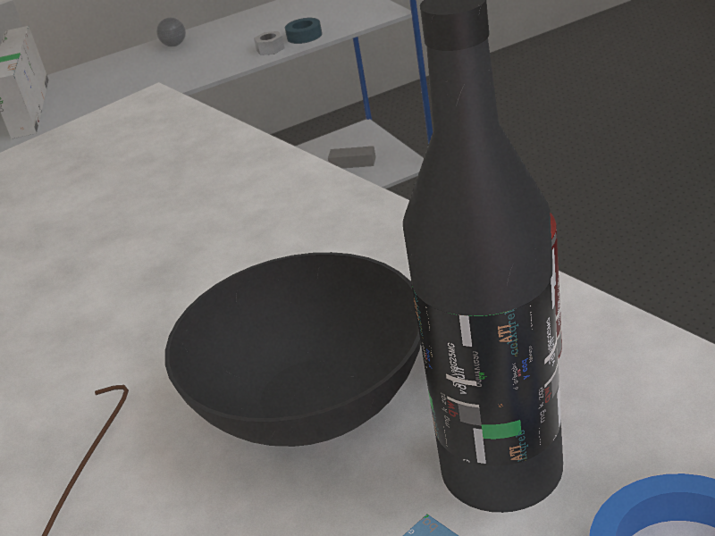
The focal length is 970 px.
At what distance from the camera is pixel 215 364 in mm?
696

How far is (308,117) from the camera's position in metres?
3.117

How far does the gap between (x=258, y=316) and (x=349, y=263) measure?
7.9 centimetres

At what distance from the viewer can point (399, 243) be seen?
32.66 inches

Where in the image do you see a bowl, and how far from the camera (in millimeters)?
(296, 347), 724 millimeters

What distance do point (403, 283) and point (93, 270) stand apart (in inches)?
13.05

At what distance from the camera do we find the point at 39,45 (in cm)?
263.3

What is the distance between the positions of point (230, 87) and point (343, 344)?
2338 millimetres

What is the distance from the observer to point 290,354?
0.721 m

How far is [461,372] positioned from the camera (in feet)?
1.709

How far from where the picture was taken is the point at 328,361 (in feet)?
2.334

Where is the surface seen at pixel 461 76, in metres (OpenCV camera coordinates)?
(0.047, -0.087, 0.444)

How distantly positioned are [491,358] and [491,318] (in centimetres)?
2.7

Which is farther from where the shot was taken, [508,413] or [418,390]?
[418,390]

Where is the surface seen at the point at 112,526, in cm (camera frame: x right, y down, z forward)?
(-15.6, 16.4, 61.9)

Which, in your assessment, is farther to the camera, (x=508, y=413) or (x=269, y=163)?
(x=269, y=163)

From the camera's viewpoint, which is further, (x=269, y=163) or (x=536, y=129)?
(x=536, y=129)

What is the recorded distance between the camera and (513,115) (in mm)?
2925
